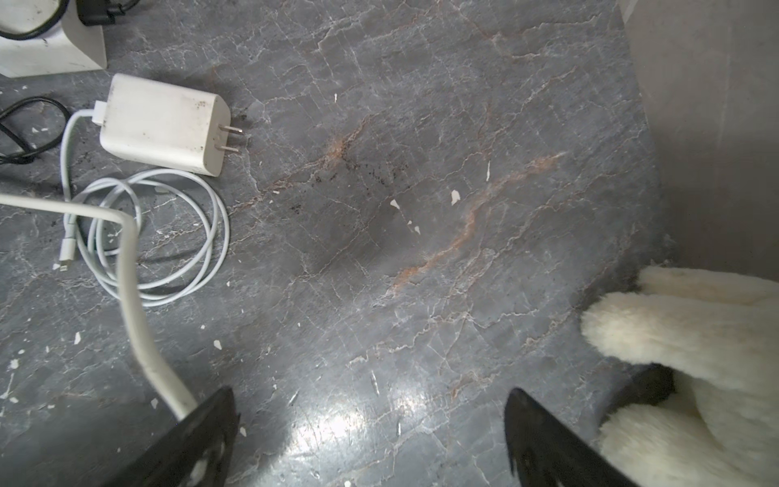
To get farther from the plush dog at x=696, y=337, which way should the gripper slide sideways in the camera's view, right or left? left
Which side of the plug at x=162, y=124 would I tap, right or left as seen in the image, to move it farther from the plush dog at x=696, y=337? right
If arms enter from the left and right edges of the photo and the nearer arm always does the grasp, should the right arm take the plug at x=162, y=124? no
